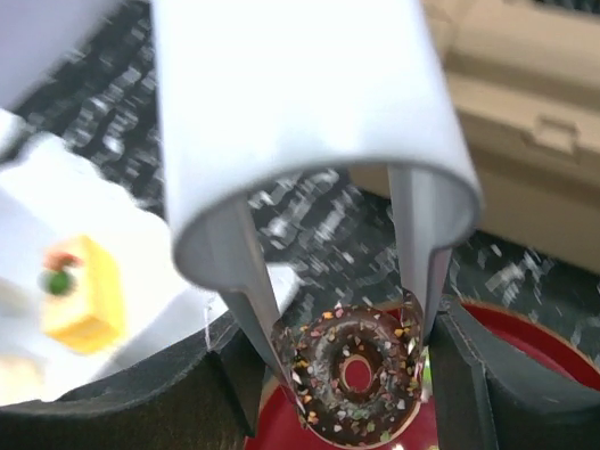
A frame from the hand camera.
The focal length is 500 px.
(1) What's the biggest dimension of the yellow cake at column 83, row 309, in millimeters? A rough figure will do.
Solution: 71
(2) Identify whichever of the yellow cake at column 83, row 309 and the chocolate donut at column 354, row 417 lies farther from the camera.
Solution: yellow cake
